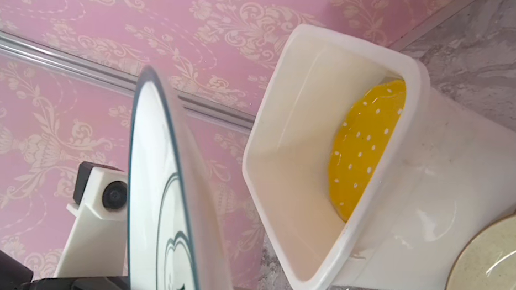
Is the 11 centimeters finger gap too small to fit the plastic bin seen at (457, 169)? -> yes
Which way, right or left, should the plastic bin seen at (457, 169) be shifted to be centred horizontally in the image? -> left
